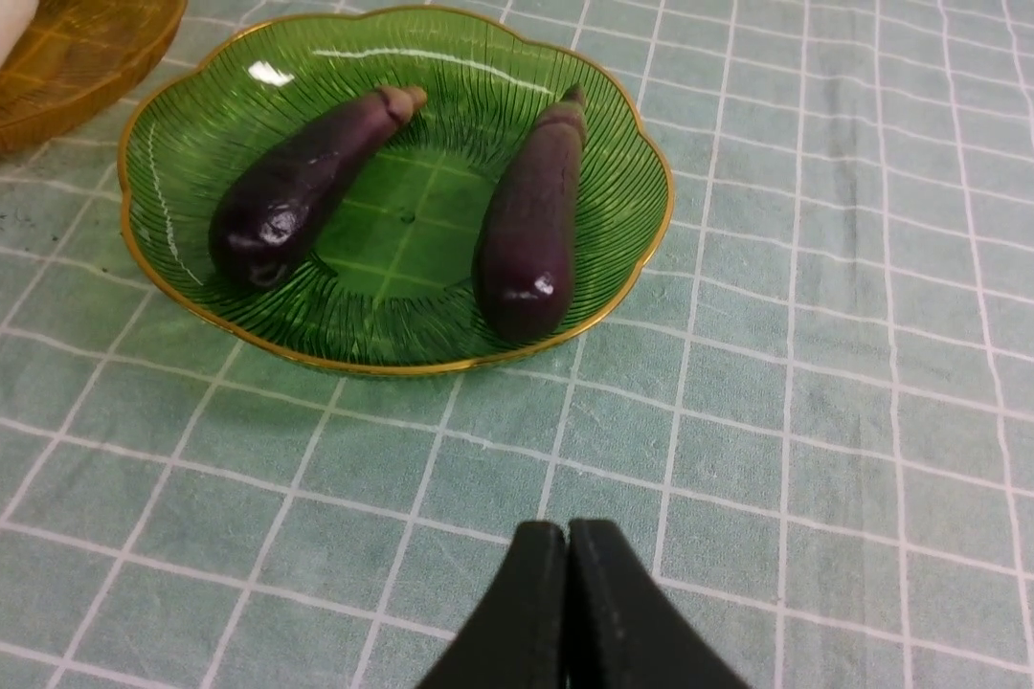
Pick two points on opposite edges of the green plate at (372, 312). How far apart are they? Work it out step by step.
Physical span ≈ 24.6 cm
Opposite edges: (124, 208), (671, 174)
Span in pixels = √((671 − 124)² + (208 − 174)²) = 548 px
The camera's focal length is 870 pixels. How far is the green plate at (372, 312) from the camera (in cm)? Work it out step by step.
Depth = focal length × physical span ÷ span in pixels = 870 × 24.6 ÷ 548 = 39.1 cm
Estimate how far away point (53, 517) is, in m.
0.319
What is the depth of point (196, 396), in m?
0.356
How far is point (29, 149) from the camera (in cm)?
42.6
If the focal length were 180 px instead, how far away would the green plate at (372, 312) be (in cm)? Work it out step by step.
Depth = focal length × physical span ÷ span in pixels = 180 × 24.6 ÷ 548 = 8.1 cm
